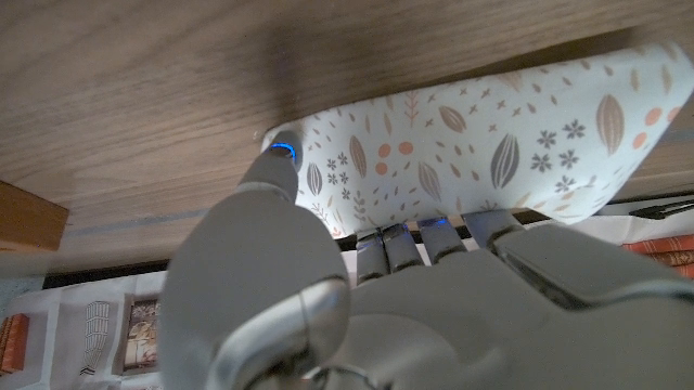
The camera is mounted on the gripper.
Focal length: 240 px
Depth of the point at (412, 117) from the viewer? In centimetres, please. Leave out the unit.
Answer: 11
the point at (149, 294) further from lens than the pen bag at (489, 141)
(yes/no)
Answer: yes
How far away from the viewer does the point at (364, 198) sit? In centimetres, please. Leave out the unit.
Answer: 12
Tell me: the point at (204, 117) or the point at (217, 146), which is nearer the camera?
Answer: point at (204, 117)
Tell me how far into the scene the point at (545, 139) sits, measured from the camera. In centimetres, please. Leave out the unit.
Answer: 10
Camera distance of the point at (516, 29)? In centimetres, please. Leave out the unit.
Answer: 10
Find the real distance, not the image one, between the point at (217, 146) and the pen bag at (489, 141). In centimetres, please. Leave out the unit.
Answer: 16
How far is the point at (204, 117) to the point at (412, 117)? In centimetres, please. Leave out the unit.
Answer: 11
